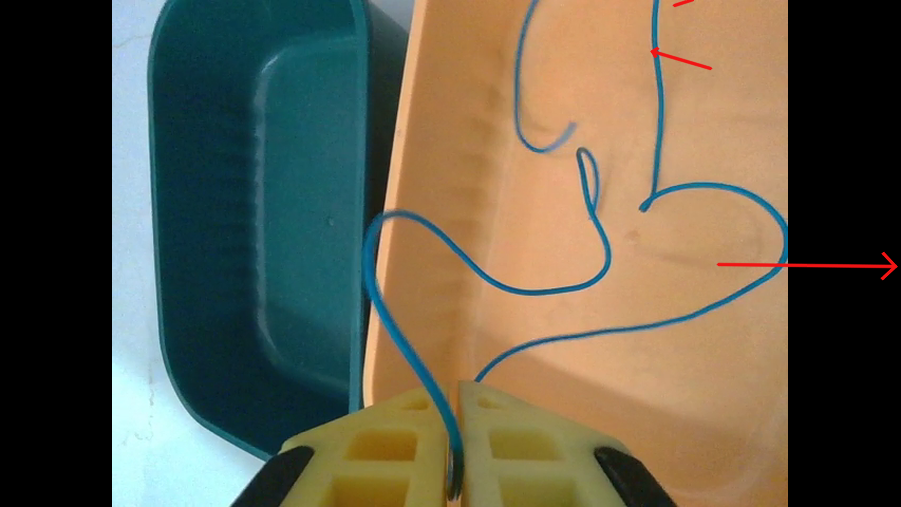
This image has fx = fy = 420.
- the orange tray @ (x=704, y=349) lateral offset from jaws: 99 millimeters right
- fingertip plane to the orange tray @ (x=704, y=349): 60 millimeters
